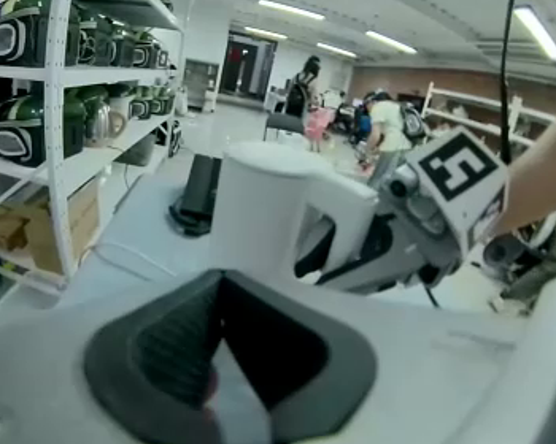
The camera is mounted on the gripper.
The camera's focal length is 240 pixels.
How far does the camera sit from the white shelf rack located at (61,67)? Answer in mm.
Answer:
Approximately 362 millimeters.
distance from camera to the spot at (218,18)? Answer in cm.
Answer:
About 371.8 centimeters.
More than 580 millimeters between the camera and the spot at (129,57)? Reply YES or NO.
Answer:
YES
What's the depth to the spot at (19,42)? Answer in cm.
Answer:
About 28.4 centimeters from the camera.
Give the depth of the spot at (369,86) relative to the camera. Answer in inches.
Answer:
That's 184.5 inches.
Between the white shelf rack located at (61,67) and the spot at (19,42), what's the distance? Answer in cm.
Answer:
Estimated: 19.1 centimeters.
